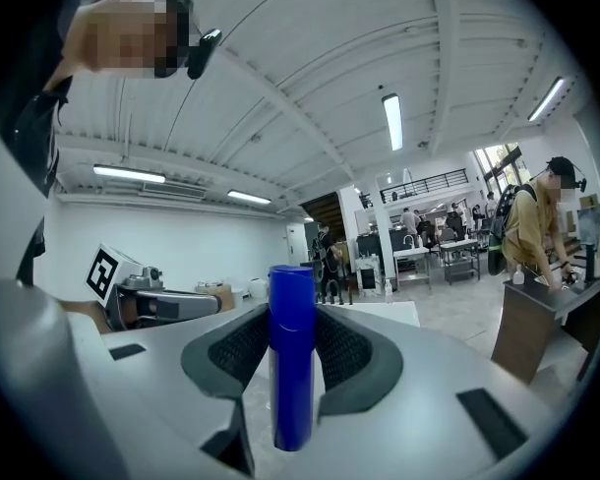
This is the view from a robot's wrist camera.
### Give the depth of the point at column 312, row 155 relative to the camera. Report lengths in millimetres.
It's 2582 mm away.

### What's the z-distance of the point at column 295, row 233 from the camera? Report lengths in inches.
It's 237.6 in away.

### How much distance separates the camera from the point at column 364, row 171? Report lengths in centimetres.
Estimated at 329.6 cm.

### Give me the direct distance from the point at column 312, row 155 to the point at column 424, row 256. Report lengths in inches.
They're about 120.0 in apart.

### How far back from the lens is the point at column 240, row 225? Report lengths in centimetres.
Roughly 440.0 cm from the viewpoint.

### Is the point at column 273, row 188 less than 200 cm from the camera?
Nope.

